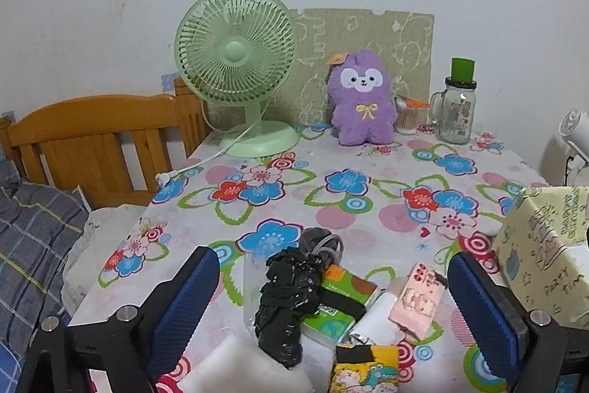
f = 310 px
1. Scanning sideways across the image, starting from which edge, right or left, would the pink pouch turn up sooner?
right
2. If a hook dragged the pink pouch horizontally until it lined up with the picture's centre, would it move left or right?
left
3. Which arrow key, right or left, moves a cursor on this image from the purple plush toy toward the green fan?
left
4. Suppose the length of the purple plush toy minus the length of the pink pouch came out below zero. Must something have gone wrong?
yes
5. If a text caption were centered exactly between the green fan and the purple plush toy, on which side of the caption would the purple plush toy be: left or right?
right
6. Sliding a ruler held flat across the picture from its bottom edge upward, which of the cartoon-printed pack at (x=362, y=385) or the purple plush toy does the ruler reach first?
the cartoon-printed pack
